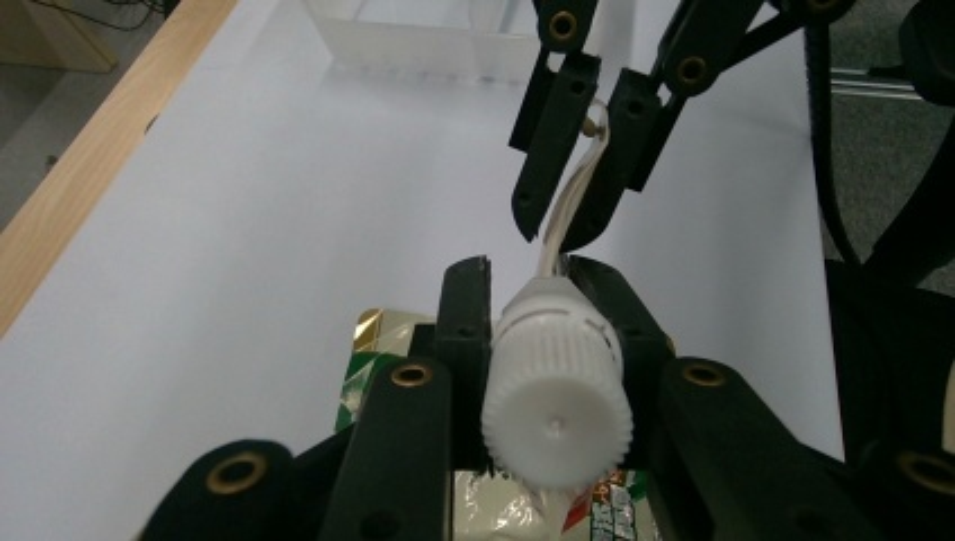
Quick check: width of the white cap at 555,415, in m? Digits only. 0.020
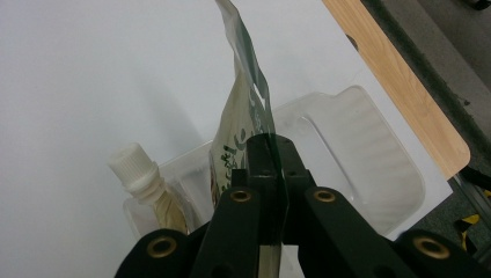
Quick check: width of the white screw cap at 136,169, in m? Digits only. 0.018
